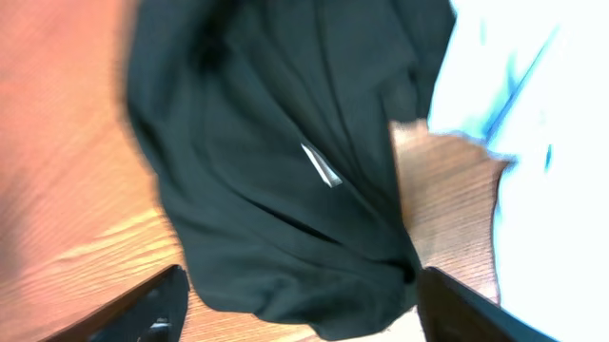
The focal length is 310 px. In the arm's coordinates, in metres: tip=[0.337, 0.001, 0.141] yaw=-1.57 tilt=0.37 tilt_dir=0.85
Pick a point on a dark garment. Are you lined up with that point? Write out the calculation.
Dark garment: pixel (263, 76)
Going straight down, the gripper lands at: (352, 188)
Offset right in the picture ≈ -0.065 m
Offset up in the picture ≈ 0.076 m
Picture right, in the arm's axes = (cos(yaw), sin(yaw)) = (cos(-1.57), sin(-1.57)) = (0.001, -1.000)
Picture up, in the arm's axes = (-sin(yaw), cos(yaw)) = (1.000, 0.001)
Move = offset right * picture right + offset up * picture up = -0.065 * (0.001, -1.000) + 0.076 * (1.000, 0.001) = (0.076, 0.065) m
Goal = tip + move = (0.337, 0.001) + (0.076, 0.065) = (0.413, 0.066) m
Distance to move = sqrt(0.076^2 + 0.065^2) = 0.100 m
Lined up (within 0.02 m)? 0.100 >= 0.02, so no
